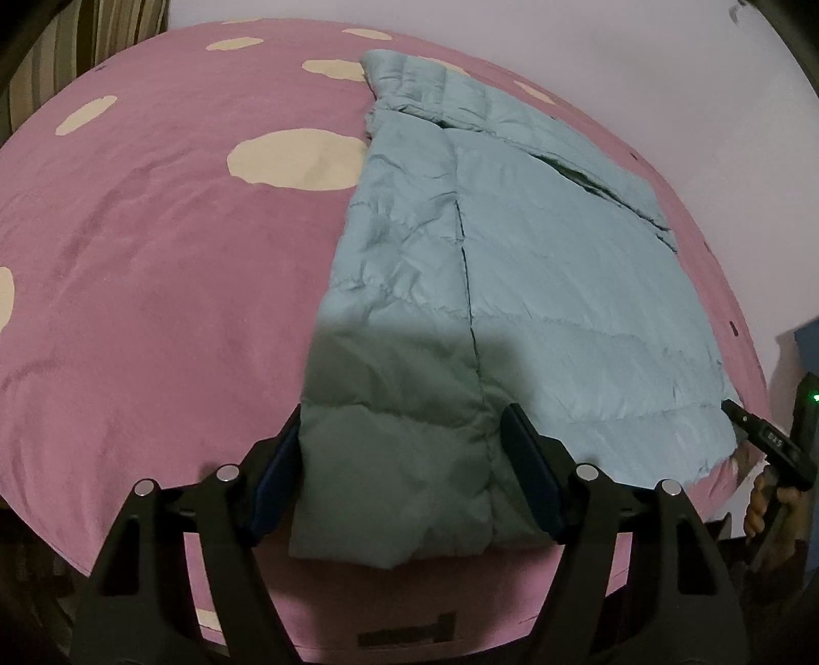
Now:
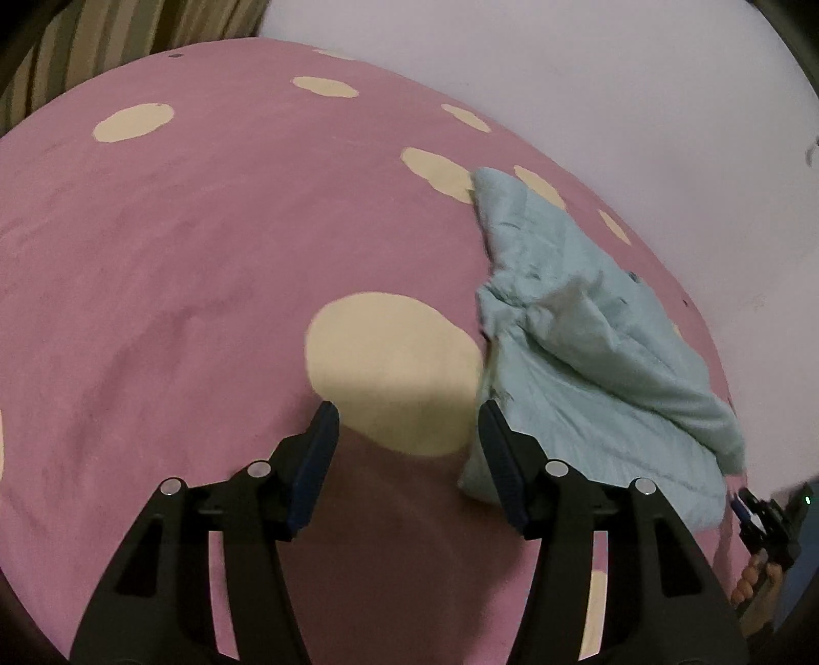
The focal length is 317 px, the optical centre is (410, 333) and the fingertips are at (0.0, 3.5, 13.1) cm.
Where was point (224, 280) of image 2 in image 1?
[172, 147]
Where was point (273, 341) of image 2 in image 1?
[205, 163]
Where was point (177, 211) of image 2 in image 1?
[135, 134]
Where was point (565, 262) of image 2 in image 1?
[446, 92]
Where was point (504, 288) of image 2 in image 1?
[380, 106]
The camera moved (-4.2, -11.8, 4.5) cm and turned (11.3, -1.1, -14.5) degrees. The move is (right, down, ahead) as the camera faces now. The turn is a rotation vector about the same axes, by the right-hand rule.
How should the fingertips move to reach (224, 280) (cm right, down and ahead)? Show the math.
Same point in image 1: (172, 147)
Lens distortion: too large to triangulate
Depth by eye: about 14.1 cm
Right of the camera: about -9.6 cm
Down from the camera: about -2.7 cm
From the fingertips = (right, down, depth) - fingertips = (-9.6, -2.7, 14.1) - (0.0, 3.5, 13.1) = (-9.6, -6.2, 1.0) cm
Between the fingers? no
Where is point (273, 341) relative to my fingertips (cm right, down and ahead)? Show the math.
Same point in image 1: (205, 163)
Lens distortion: too large to triangulate
Depth by eye: about 13.7 cm
Right of the camera: about -6.3 cm
Down from the camera: about 0.4 cm
From the fingertips = (right, down, depth) - fingertips = (-6.3, 0.4, 13.7) - (0.0, 3.5, 13.1) = (-6.3, -3.1, 0.6) cm
Between the fingers? no
